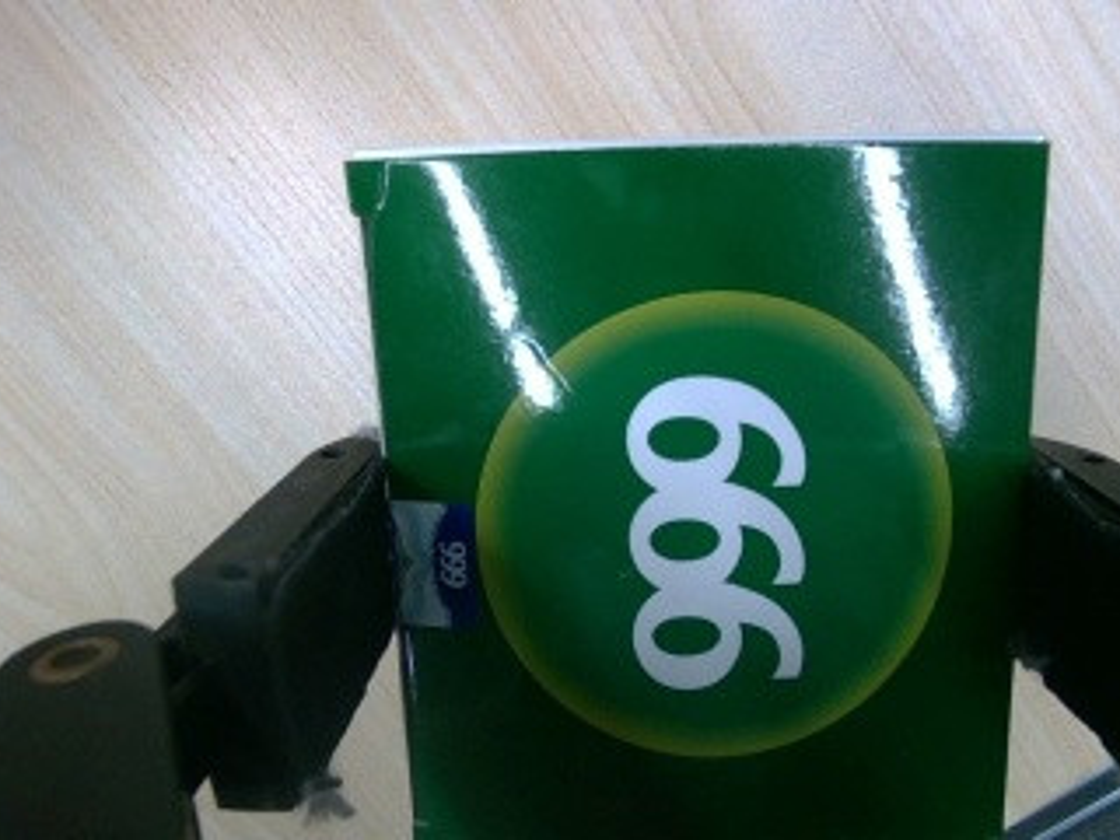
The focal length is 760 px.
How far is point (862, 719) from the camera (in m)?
0.086
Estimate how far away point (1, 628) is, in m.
0.168
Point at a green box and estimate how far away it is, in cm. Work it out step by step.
Pixel: (705, 334)
Opposite edges: (392, 497), (1018, 486)
Apparent span = √((1018 - 392)² + (497 - 486)²) = 626 px
Real span ≈ 7.0 cm
Depth = focal length × real span / apparent span = 760 × 7.0 / 626 = 8.5 cm
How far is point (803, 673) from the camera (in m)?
0.085
